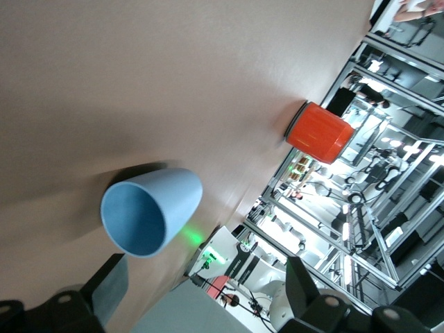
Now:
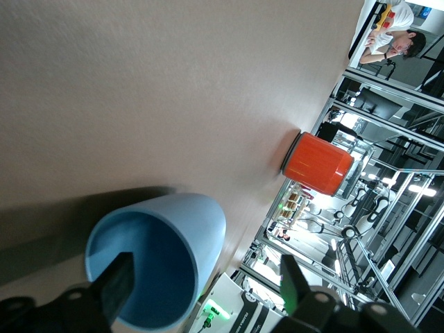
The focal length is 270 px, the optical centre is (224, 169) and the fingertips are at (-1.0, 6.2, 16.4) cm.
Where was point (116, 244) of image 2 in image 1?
[120, 207]
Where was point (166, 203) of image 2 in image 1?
[151, 180]
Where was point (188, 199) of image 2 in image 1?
[171, 174]
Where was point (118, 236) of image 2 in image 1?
[121, 201]
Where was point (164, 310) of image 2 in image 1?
[149, 246]
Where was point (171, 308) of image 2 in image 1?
[153, 245]
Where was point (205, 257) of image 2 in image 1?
[176, 221]
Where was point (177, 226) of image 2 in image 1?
[156, 197]
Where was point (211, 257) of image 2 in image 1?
[182, 221]
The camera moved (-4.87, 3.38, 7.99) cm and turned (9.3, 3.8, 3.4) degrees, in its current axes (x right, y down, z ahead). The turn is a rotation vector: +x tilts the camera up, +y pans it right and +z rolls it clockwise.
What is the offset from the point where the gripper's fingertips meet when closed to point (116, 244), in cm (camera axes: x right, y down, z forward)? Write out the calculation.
Match in image 1: (120, 207)
Lens distortion: small, but there's too little parallax to triangulate reliably
Depth by eye: about 18.8 cm
Right of the camera = (x - centre x) * depth / focal length = (116 - 224) * 18.8 / 270 = -7.5 cm
Down from the camera = (y - centre y) * depth / focal length = (244 - 169) * 18.8 / 270 = 5.2 cm
Offset = (right, down, depth) - fingertips = (-7.5, 5.2, 18.8) - (-1.0, 6.2, 16.4) = (-6.5, -1.0, 2.4) cm
Between the fingers? no
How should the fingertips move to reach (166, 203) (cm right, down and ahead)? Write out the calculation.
Match in image 1: (151, 180)
Lens distortion: small
With the camera's turn undone = (151, 180) rotated by (-9.3, -3.8, -3.4) degrees = (132, 230)
Shift in x = 132 - 166 = -34 px
Pixels from centre = 132 - 224 = -92 px
Depth = (focal length * move right - pixels from centre * move ahead) / shift = (270 * (-4.87) - (-92) * 7.99) / (-34) = (-1314.9 - (-735.08)) / (-34) = -579.82 / (-34) = 17.1 cm
Right of the camera = (x - centre x) * depth / focal length = (166 - 224) * 17.1 / 270 = -3.7 cm
Down from the camera = (y - centre y) * depth / focal length = (203 - 169) * 17.1 / 270 = 2.2 cm
Offset = (right, down, depth) - fingertips = (-3.7, 2.2, 17.1) - (-1.0, 6.2, 16.4) = (-2.7, -4.0, 0.7) cm
Between the fingers? no
